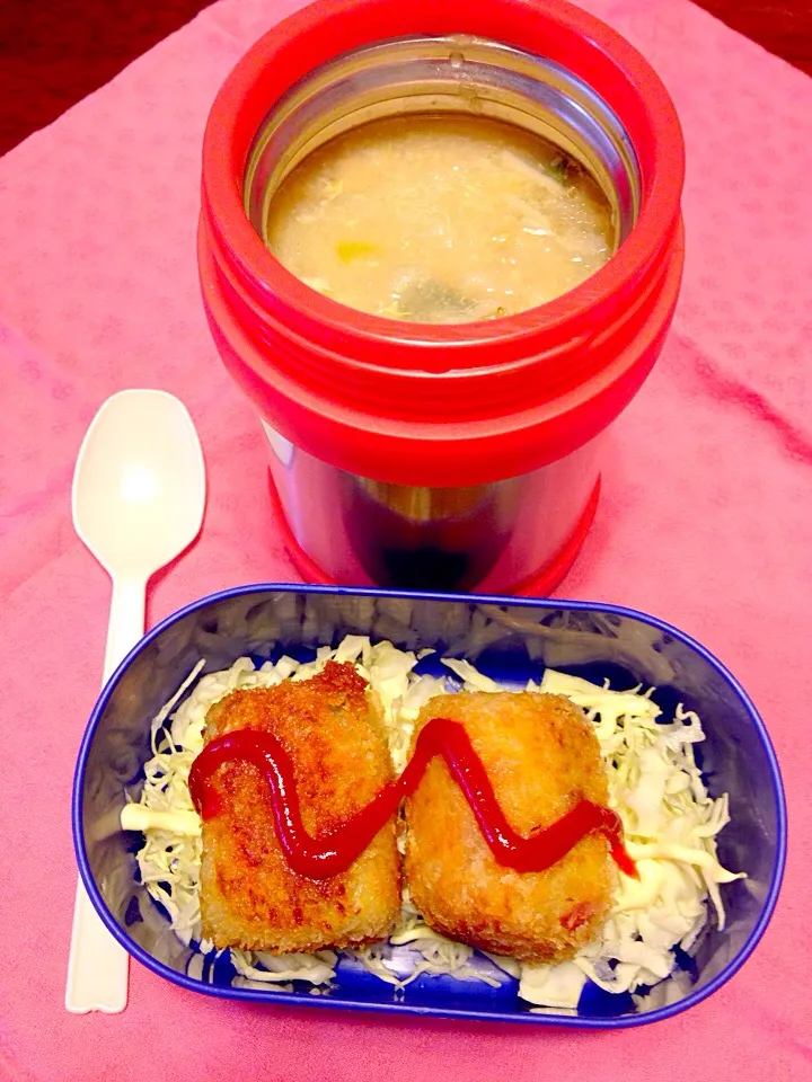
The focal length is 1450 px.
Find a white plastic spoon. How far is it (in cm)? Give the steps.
Position in the image: (133, 548)
Edge pixels: (84, 1012), (147, 390)
Size in the image = √((147 − 84)² + (1012 − 390)²) = 625 px
Real size ≈ 16.5 cm
Depth = focal length × real size / size in the image = 1450 × 16.5 / 625 = 38.3 cm
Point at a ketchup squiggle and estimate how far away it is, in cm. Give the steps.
Position in the image: (389, 799)
Edge pixels: (190, 779), (619, 833)
Size in the image = √((619 − 190)² + (833 − 779)²) = 432 px
Real size ≈ 9.7 cm
Depth = focal length × real size / size in the image = 1450 × 9.7 / 432 = 32.6 cm
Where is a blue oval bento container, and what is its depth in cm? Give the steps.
Position in the image: (501, 657)
Edge pixels: (84, 753), (783, 792)
Size in the image = √((783 − 84)² + (792 − 753)²) = 700 px
Real size ≈ 16.2 cm
Depth = focal length × real size / size in the image = 1450 × 16.2 / 700 = 33.6 cm
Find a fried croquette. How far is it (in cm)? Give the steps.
Position in the image: (326, 801)
Edge pixels: (283, 952), (328, 662)
Size in the image = √((328 − 283)² + (952 − 662)²) = 293 px
Real size ≈ 6.6 cm
Depth = focal length × real size / size in the image = 1450 × 6.6 / 293 = 32.7 cm
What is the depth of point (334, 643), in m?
0.363
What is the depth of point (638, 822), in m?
0.337
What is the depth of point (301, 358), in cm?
29.5
